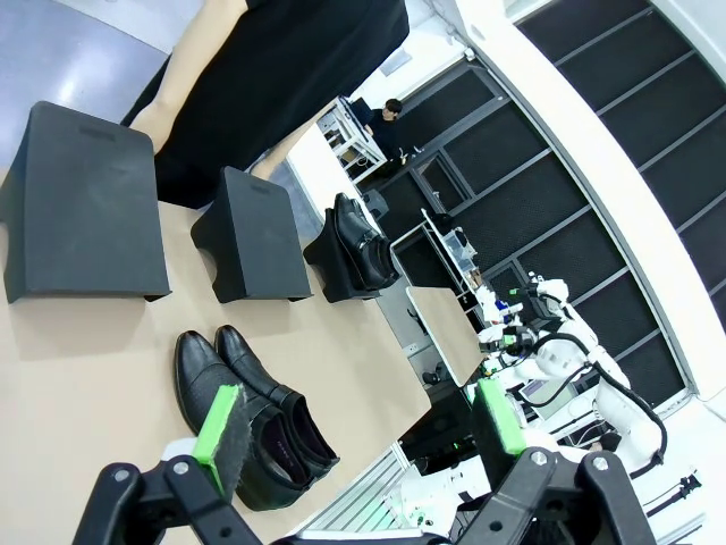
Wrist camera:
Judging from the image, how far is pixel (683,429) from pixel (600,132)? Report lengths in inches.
around 121.4 in
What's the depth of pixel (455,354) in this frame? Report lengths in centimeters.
around 215.1 cm
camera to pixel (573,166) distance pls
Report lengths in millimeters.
around 3912 mm
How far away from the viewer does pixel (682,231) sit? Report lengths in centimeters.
around 319.6 cm
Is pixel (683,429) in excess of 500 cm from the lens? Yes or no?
no
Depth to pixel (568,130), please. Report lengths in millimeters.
around 3810 mm
